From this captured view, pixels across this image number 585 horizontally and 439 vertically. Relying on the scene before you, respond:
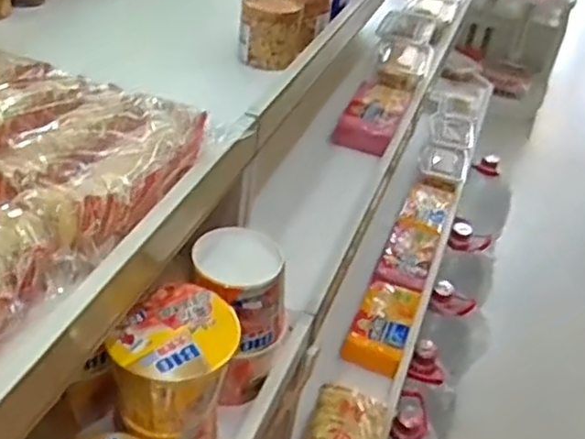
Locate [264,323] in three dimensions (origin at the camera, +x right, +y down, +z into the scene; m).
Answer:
(-0.035, 0.128, 0.873)

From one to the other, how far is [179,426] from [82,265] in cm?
25.4

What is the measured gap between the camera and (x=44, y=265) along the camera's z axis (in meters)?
0.625

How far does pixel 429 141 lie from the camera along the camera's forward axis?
2.396 m

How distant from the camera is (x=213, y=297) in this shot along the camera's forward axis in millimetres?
813

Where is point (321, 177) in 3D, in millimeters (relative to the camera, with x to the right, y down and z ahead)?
(67, -98, 1659)

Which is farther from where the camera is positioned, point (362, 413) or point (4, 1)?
point (362, 413)

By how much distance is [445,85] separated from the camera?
8.828 ft

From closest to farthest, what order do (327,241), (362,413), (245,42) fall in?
(245,42) → (362,413) → (327,241)

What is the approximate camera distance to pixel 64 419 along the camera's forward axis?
84.9cm

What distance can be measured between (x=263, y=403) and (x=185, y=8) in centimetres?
94.7

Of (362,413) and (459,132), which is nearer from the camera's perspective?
(362,413)

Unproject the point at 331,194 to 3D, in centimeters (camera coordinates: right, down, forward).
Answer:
(8.7, -5.5, 159.9)

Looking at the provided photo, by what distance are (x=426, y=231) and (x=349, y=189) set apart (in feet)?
1.561

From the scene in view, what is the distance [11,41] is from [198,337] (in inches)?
30.17

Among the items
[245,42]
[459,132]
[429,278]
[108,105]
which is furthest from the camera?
[459,132]

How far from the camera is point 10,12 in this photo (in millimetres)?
1222

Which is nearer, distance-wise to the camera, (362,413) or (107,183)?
(107,183)

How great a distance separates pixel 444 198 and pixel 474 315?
1.186 feet

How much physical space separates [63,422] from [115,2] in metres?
0.900

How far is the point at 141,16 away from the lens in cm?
145.9

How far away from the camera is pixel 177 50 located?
4.975ft

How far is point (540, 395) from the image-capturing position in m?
2.026
